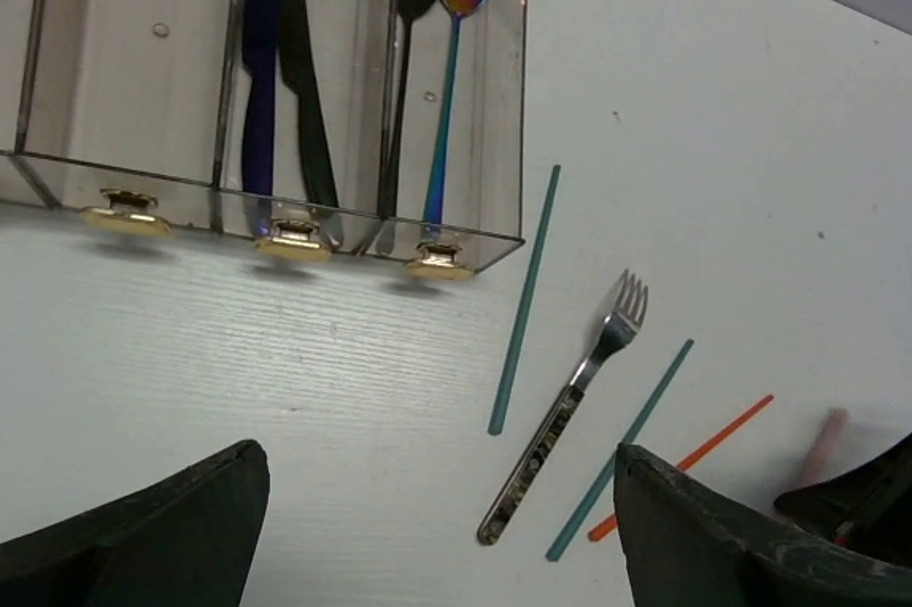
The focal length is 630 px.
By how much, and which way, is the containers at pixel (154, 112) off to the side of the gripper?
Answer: 16.4 centimeters to the left
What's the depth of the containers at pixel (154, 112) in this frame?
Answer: About 34.0 centimeters
